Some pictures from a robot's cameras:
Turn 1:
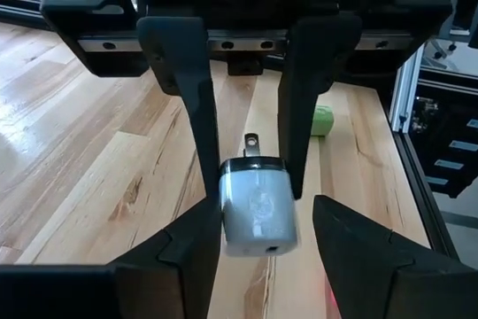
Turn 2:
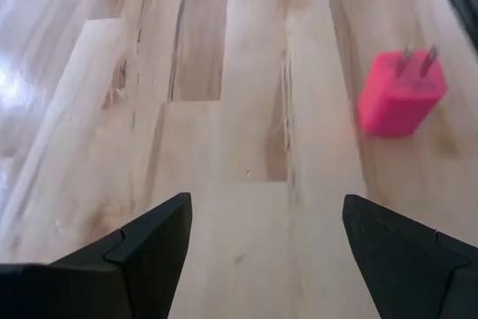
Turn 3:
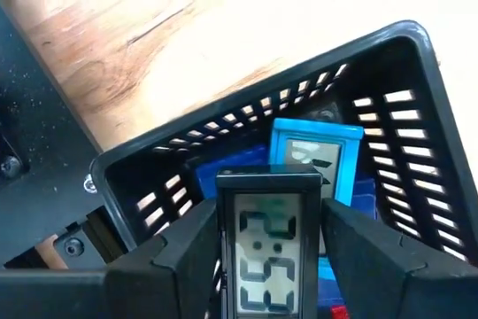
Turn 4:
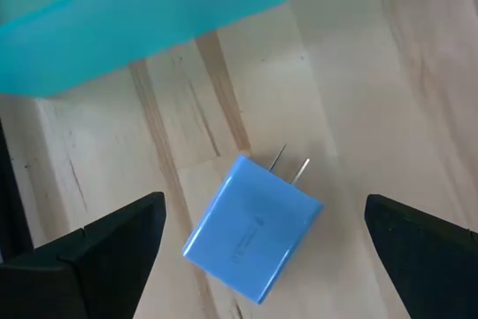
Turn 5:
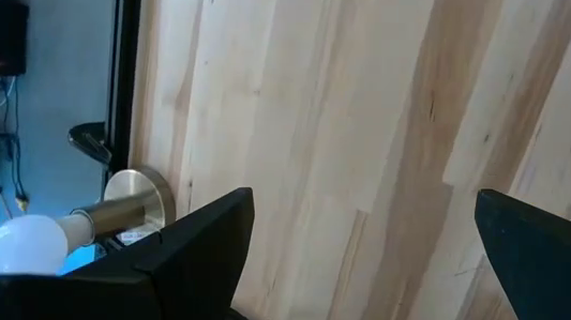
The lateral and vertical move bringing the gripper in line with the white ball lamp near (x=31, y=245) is 26.6 cm to the left and 12.1 cm down.
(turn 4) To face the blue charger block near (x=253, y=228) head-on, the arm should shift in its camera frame down.
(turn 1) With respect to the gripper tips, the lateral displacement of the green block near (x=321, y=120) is 7.9 cm to the right.
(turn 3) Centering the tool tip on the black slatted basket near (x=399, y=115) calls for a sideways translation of 4.6 cm to the right.
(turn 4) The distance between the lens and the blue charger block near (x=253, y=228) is 12.6 cm.
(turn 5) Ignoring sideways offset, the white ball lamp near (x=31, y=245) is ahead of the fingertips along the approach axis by 14.9 cm.
